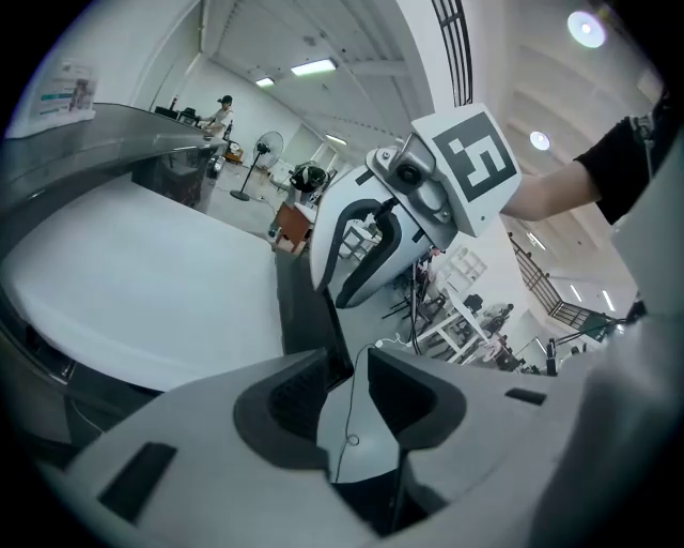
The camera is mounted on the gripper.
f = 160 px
Q1. Looking at this photo, is pixel <267, 234> or pixel <376, 125> farther from where the picture was taken? Tell me briefly.
A1. In this photo, of pixel <267, 234> and pixel <376, 125>, the more distant one is pixel <376, 125>.

Q2. What's the distance from my viewpoint to pixel <470, 349> in millimetres? Tell me briefly.
A2. Along the camera's viewing axis, pixel <470, 349> is 1585 mm out.

Q3. Depth of pixel <391, 163> from the viewer in millimetres? Tell me briefly.
A3. In camera coordinates, pixel <391, 163> has a depth of 111 mm.

Q4. Depth check: is pixel <348, 177> in front of pixel <461, 374> from the camera's point of view? Write 1 for yes and 0 for no.
A4. 0

Q5. From where this photo was taken, how far away is pixel <410, 366> in millimetres? Tell me briefly.
A5. In this image, the depth of pixel <410, 366> is roughly 60 mm.

